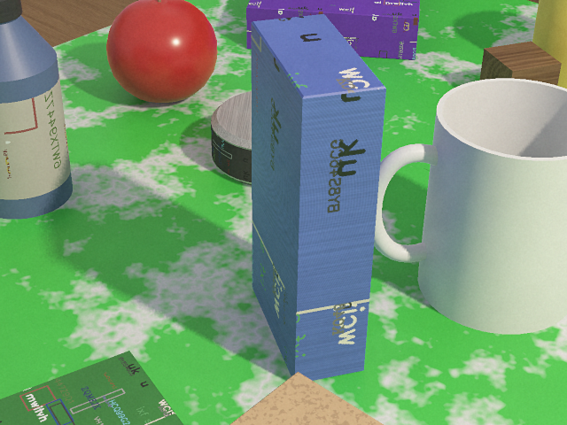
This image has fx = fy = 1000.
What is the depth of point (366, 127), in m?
0.444
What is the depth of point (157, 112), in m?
0.762
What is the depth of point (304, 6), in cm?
84.0
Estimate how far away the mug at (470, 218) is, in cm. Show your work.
Real size ≈ 13.6 cm
Opposite edges: (470, 82), (470, 327)
Size in the image = 327 − 82 = 245 px
Distance from the camera = focal length × real size / size in the image = 1000 × 13.6 / 245 = 55.5 cm
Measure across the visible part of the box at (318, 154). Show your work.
Real size ≈ 18.6 cm
Opposite edges: (318, 14), (319, 378)
Size in the image = √((319 − 318)² + (378 − 14)²) = 364 px
